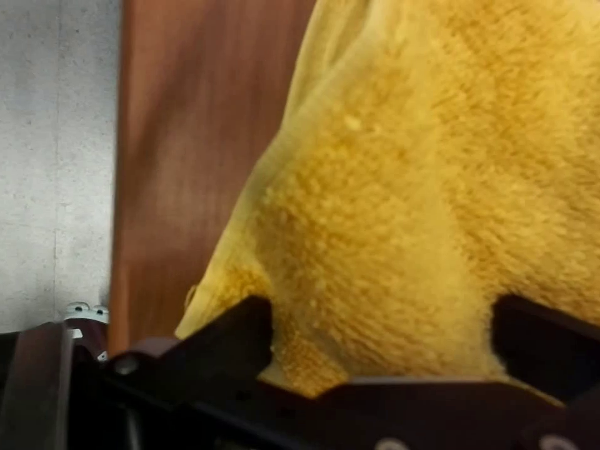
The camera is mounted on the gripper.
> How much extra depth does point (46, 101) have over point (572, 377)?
71.3 cm
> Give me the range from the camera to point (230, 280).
12.8 cm
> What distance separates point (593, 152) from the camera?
12.7 cm
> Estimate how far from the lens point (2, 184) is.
85.4 cm
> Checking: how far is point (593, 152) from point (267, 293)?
9.7 cm
